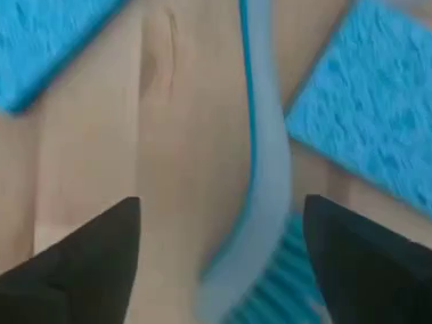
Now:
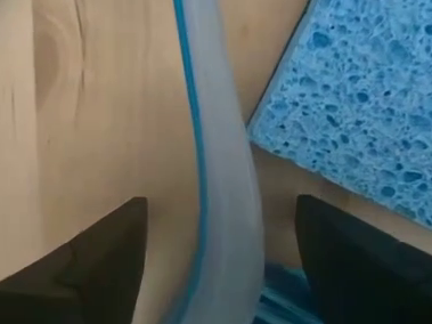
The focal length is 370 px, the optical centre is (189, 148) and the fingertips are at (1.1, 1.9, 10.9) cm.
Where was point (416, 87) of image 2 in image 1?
[394, 102]
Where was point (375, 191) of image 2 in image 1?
[364, 168]
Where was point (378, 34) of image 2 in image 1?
[371, 67]
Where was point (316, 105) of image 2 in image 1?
[327, 109]
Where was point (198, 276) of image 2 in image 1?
[237, 235]
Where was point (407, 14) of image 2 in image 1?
[391, 55]
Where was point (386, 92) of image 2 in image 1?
[374, 105]
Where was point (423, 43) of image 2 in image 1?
[400, 74]
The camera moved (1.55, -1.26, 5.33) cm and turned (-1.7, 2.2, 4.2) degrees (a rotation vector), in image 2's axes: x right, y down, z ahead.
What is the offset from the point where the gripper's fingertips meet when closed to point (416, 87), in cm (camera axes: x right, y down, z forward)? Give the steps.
In image 1: (394, 102)
Lens distortion: small
Without the rotation = (394, 102) rotated by (1.7, -2.2, -4.2) degrees = (373, 78)
Parallax in x = 373 - 416 = -43 px
Pixels from centre = 373 - 189 = 184 px
Depth = (focal length * move right - pixels from centre * move ahead) / parallax = (370 * 1.55 - 184 * 5.33) / (-43) = (573.5 - 980.72) / (-43) = -407.22 / (-43) = 9.5 cm
Right of the camera = (x - centre x) * depth / focal length = (416 - 189) * 9.5 / 370 = 5.8 cm
Down from the camera = (y - centre y) * depth / focal length = (87 - 148) * 9.5 / 370 = -1.6 cm
Offset = (right, down, depth) - fingertips = (5.8, -1.6, 9.5) - (1.1, 1.9, 10.9) = (4.7, -3.5, -1.4) cm
Between the fingers? no
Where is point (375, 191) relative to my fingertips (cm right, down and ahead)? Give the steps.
In image 1: (364, 168)
Lens distortion: small
Without the rotation = (364, 168) rotated by (1.7, -2.2, -4.2) degrees = (347, 145)
Parallax in y = 145 - 191 = -46 px
Pixels from centre = 145 - 148 = -3 px
Depth = (focal length * move down - pixels from centre * move ahead) / parallax = (370 * (-1.26) - (-3) * 5.33) / (-46) = (-466.2 - (-15.99)) / (-46) = -450.21 / (-46) = 9.8 cm
Right of the camera = (x - centre x) * depth / focal length = (375 - 189) * 9.8 / 370 = 4.9 cm
Down from the camera = (y - centre y) * depth / focal length = (191 - 148) * 9.8 / 370 = 1.1 cm
Offset = (right, down, depth) - fingertips = (4.9, 1.1, 9.8) - (1.1, 1.9, 10.9) = (3.8, -0.8, -1.1) cm
Between the fingers? maybe
